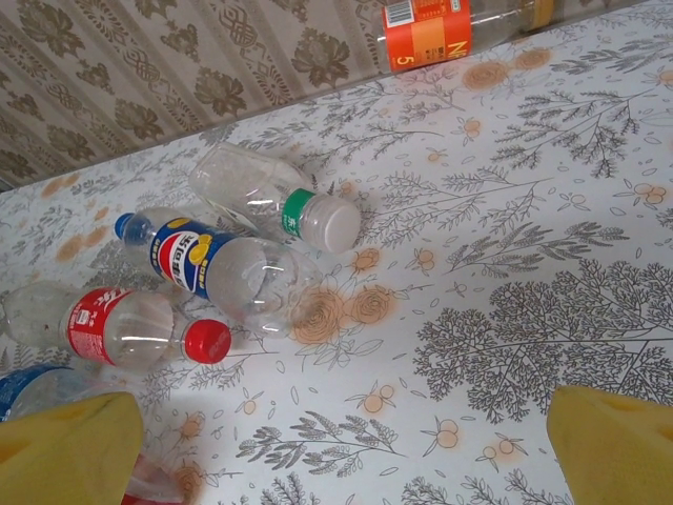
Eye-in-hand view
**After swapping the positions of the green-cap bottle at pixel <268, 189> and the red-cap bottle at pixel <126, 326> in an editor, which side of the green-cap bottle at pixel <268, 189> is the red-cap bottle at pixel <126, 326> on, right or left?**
right

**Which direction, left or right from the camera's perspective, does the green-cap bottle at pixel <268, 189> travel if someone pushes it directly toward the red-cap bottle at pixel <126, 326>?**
left

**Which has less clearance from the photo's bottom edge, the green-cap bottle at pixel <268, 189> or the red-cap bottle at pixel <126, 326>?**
the red-cap bottle

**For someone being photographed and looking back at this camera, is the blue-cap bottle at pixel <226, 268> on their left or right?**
right

